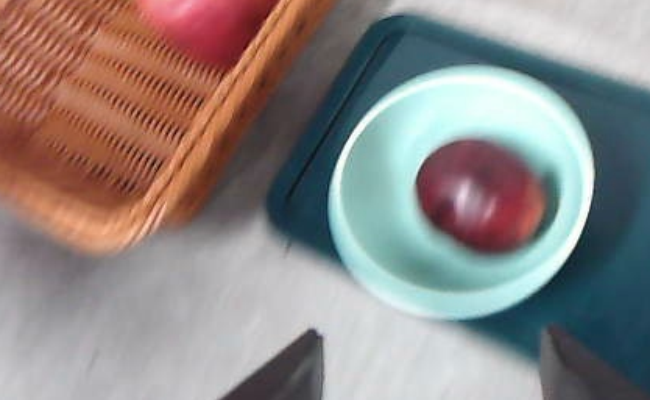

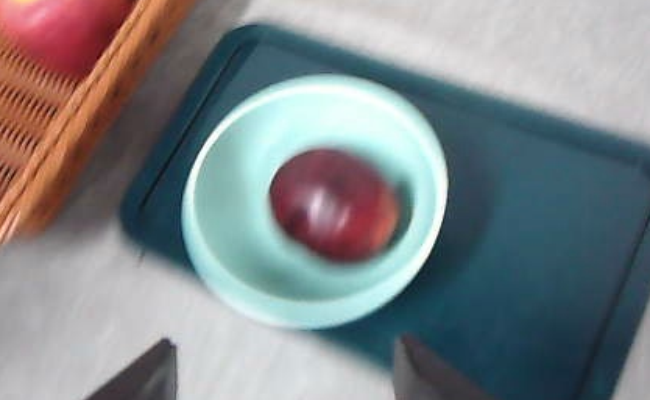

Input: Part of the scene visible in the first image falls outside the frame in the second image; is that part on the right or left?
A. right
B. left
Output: B
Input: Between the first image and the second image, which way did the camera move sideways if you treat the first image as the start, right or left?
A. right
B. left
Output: A
